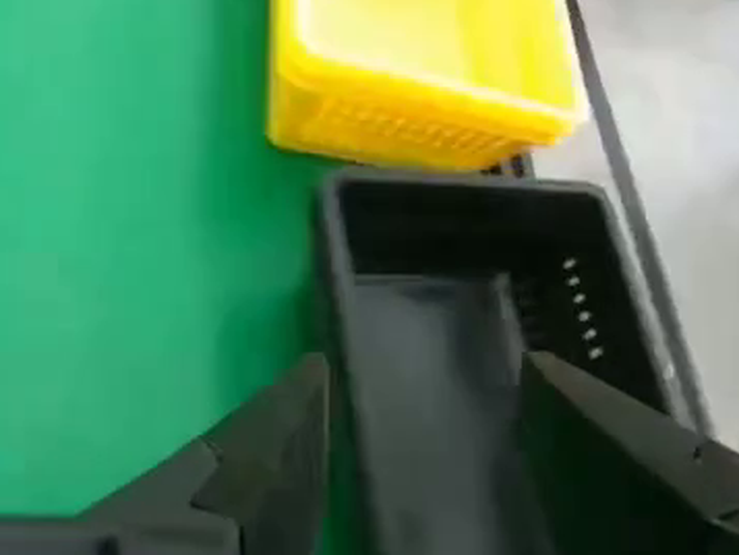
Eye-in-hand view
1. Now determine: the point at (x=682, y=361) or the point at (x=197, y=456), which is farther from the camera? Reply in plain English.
Depth comparison of the point at (x=682, y=361) and the point at (x=197, y=456): the farther is the point at (x=682, y=361).
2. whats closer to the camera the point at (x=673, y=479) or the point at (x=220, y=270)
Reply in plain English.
Weighing the point at (x=673, y=479) against the point at (x=220, y=270) for camera distance, the nearer is the point at (x=673, y=479).
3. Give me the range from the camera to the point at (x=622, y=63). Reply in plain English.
Measured from the camera, the point at (x=622, y=63) is 179.4 centimetres away.
